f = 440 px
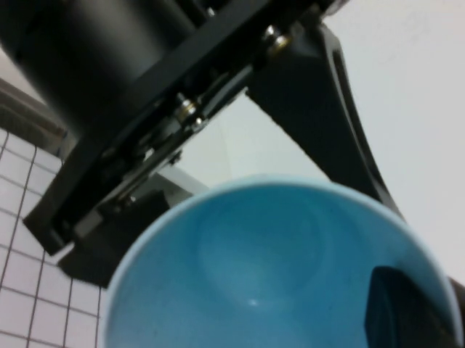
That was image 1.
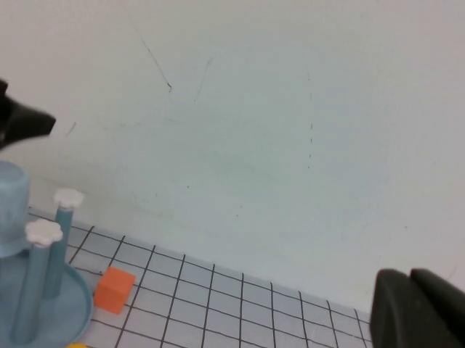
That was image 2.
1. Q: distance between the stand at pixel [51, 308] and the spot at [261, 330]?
9.6 in
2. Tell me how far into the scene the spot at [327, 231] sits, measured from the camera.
23.1 in
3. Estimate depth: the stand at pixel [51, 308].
17.6 in
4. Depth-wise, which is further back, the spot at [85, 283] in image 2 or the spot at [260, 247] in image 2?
The spot at [260, 247] in image 2
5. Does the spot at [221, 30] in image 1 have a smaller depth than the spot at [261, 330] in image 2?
Yes
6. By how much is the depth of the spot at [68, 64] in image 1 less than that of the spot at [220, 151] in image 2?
15.8 in
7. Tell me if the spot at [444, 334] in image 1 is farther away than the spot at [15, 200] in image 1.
No
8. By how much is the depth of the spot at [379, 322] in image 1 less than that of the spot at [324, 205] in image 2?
18.4 in
